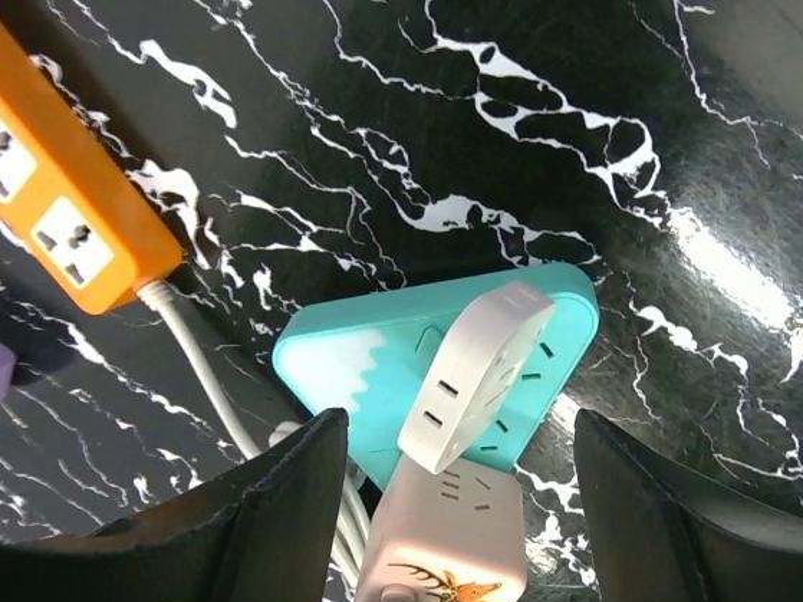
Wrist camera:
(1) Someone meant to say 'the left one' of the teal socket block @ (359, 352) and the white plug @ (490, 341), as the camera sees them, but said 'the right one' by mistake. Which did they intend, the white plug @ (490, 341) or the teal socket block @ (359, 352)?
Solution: The teal socket block
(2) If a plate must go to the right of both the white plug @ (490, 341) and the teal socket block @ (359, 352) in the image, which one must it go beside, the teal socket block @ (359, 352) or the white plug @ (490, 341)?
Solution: The white plug
